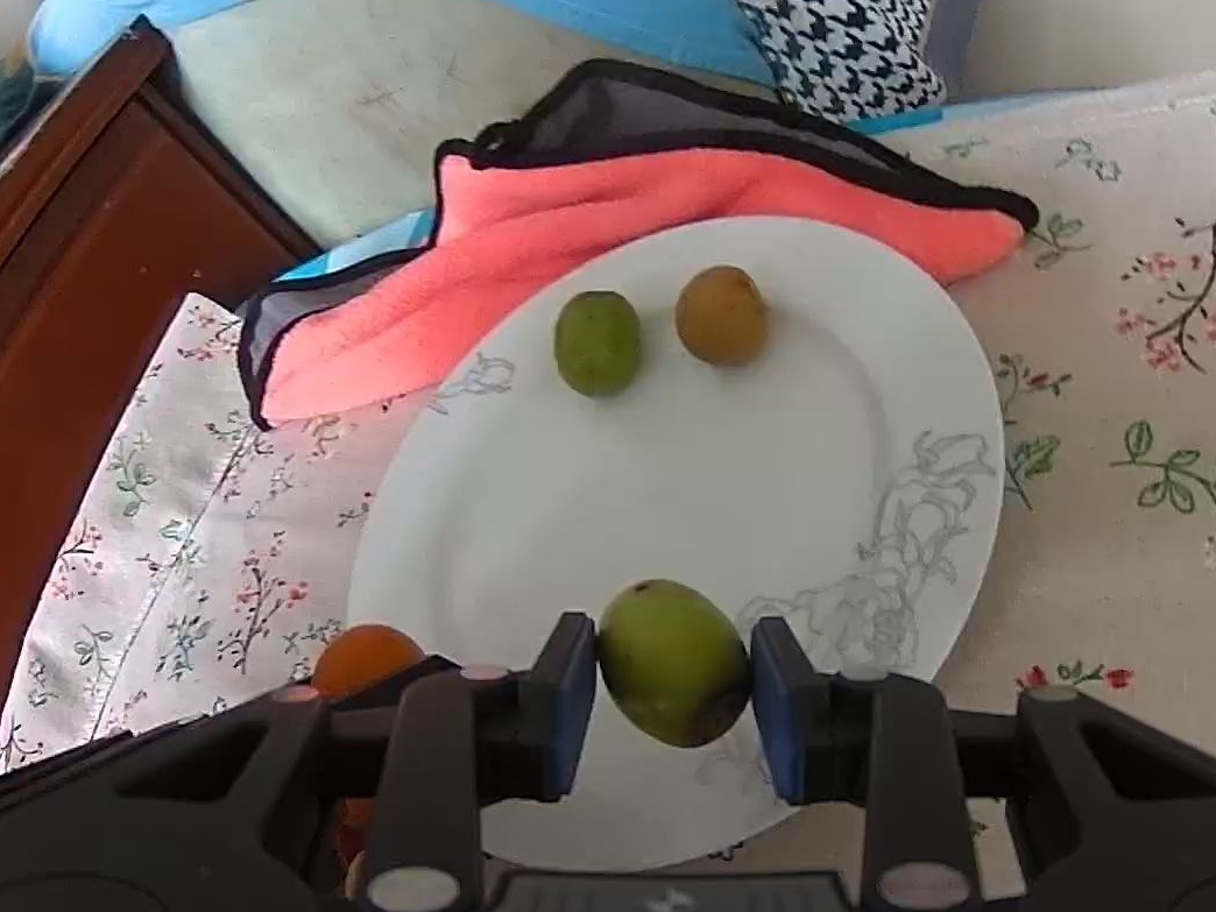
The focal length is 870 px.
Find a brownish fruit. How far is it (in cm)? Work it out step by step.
Pixel: (722, 315)
Opposite edges: (722, 266), (722, 367)
Apparent size = 367 - 266 = 101 px
True size ≈ 2.9 cm
Distance from the camera = focal length × true size / apparent size = 870 × 2.9 / 101 = 25.0 cm
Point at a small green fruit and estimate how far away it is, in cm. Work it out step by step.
Pixel: (596, 344)
Opposite edges: (598, 291), (598, 397)
Apparent size = 397 - 291 = 106 px
True size ≈ 3.3 cm
Distance from the camera = focal length × true size / apparent size = 870 × 3.3 / 106 = 27.1 cm
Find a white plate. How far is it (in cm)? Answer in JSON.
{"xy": [539, 510], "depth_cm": 26.4}
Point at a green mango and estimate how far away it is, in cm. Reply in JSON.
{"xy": [676, 662], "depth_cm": 13.1}
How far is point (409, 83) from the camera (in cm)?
37.5
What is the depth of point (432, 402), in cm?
30.5
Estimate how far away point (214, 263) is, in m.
0.453
